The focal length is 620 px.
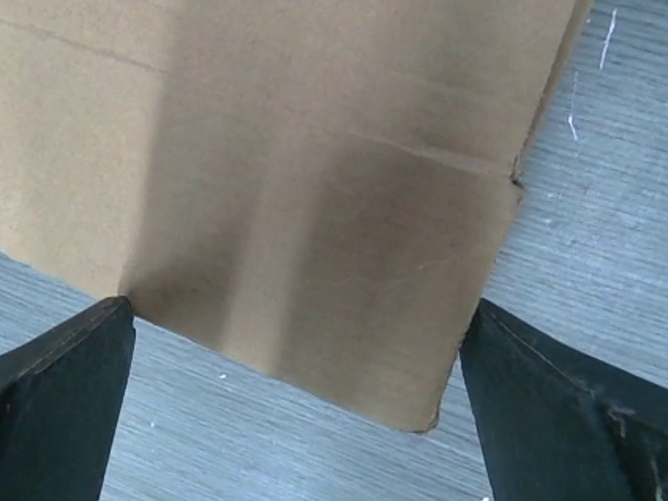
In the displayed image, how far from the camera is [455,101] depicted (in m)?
0.12

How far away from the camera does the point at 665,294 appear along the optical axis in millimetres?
203

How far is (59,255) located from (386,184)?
3.22 inches

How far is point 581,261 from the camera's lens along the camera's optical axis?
8.08 inches

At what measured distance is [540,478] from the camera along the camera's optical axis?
10.1 centimetres

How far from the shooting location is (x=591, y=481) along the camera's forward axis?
8.4 cm

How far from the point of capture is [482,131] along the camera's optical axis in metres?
0.12

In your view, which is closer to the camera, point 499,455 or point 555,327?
point 499,455

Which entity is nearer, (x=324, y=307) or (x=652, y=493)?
(x=652, y=493)

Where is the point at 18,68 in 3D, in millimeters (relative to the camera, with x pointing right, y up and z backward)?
(-73, 42, -137)

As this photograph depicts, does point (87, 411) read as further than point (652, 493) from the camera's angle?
Yes

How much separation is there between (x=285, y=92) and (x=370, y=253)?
37 mm

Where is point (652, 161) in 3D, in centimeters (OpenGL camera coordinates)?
(9.6, 2.7, -19.1)

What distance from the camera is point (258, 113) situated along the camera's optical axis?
12.7 cm

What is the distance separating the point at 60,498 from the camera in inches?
4.13

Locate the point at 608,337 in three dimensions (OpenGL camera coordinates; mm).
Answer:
(91, -29, -211)

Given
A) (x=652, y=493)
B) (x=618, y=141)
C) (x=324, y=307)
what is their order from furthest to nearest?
(x=618, y=141) > (x=324, y=307) > (x=652, y=493)

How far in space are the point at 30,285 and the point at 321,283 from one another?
174 mm

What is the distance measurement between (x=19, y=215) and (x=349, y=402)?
0.09m

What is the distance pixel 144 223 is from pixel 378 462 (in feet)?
0.49

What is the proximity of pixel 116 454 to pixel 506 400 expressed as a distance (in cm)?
21.3

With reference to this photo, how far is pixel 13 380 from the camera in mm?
91

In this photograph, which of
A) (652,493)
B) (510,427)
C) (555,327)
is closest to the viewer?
(652,493)
